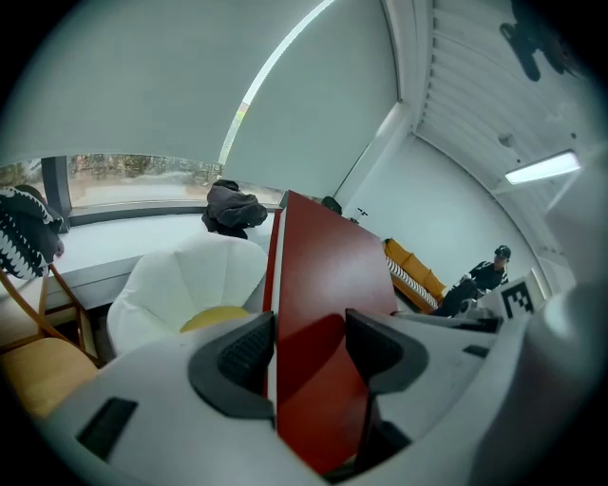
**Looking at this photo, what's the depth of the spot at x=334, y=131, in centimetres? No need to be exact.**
Approximately 109cm.

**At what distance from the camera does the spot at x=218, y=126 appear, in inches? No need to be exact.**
Approximately 20in.

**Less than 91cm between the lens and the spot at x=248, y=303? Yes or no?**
Yes.

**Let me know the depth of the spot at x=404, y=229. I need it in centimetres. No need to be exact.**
Approximately 247cm.

